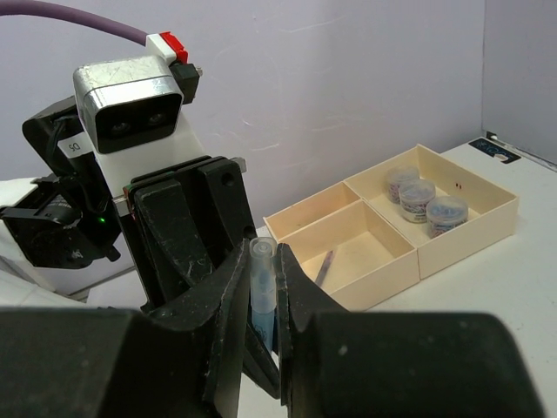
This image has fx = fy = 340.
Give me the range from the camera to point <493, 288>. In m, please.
0.459
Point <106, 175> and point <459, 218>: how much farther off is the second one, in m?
0.331
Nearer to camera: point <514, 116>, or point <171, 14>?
point <171, 14>
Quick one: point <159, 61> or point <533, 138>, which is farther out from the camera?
point <533, 138>
